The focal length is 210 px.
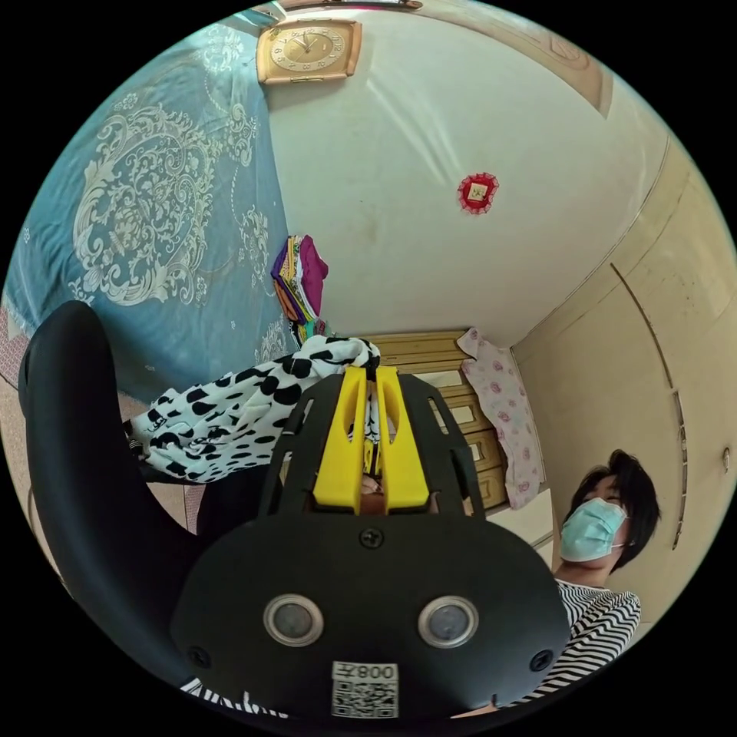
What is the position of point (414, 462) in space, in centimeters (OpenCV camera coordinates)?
(1.5, 3.1, 7.2)

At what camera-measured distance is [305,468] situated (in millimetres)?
69

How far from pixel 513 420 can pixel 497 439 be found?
24.9 cm

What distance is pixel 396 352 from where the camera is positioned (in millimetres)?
2195

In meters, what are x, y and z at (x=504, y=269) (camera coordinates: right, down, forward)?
(1.132, -0.898, 1.516)

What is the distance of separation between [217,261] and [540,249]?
212.0 cm

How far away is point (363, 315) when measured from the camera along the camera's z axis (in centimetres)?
199.1

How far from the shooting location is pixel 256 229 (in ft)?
2.088

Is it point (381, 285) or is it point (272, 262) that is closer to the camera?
point (272, 262)

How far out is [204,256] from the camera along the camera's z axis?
0.351 m

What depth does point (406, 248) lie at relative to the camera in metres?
1.323

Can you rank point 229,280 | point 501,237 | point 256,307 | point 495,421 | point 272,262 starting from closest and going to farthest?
point 229,280, point 256,307, point 272,262, point 501,237, point 495,421

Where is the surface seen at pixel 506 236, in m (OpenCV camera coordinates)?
(0.985, -1.015, 1.201)

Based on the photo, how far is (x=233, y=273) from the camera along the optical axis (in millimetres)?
509

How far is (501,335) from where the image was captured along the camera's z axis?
258.7cm

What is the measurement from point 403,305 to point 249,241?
1500 mm

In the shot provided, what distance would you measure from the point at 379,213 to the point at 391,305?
2.914 ft

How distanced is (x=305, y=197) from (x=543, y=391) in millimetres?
3203

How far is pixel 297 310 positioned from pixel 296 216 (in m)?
0.577

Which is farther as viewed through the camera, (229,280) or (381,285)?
(381,285)

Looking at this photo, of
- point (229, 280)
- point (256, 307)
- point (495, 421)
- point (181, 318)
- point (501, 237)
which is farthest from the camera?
point (495, 421)

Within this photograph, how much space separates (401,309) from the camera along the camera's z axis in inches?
76.90
